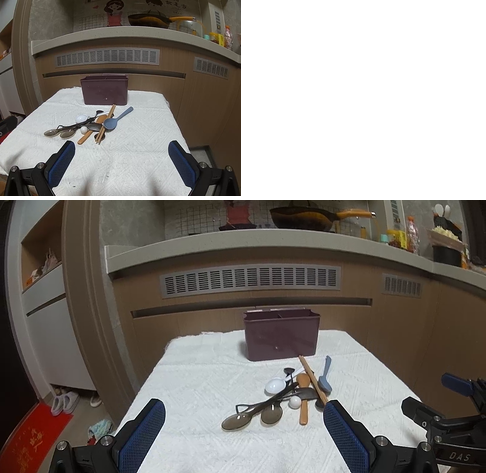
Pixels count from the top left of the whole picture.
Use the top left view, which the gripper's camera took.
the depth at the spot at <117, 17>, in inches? From where the picture was taken, the spot at <117, 17> is about 35.4 inches away.
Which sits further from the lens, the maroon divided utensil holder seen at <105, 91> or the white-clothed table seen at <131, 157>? Of the white-clothed table seen at <131, 157> and the maroon divided utensil holder seen at <105, 91>, the camera is farther from the maroon divided utensil holder.
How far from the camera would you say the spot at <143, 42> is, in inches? The camera is separated from the spot at <143, 42> by 19.0 inches.
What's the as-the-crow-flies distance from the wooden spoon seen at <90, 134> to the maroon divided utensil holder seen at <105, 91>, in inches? The straight-line distance between the wooden spoon seen at <90, 134> and the maroon divided utensil holder seen at <105, 91> is 7.3 inches.
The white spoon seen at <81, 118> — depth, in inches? Relative to the camera, the white spoon seen at <81, 118> sits at a depth of 13.1 inches.
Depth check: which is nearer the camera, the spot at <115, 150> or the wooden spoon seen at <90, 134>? Between the spot at <115, 150> and the wooden spoon seen at <90, 134>, the one that comes first in depth is the spot at <115, 150>.
